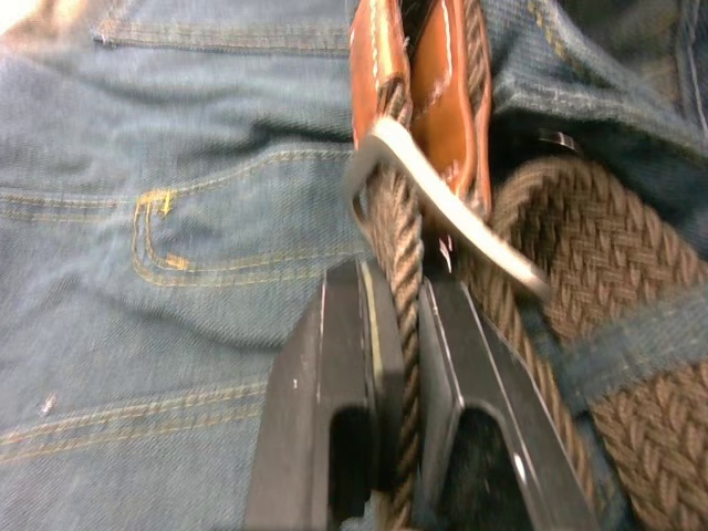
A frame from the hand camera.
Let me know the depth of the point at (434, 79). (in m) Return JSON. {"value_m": 0.087}
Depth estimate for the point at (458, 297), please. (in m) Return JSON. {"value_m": 0.069}
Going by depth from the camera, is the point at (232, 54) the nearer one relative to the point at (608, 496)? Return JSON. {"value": false}
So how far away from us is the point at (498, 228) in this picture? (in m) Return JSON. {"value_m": 0.079}
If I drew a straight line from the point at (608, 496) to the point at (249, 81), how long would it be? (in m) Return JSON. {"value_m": 0.177}
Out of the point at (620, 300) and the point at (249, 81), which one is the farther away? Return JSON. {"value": "point at (249, 81)"}
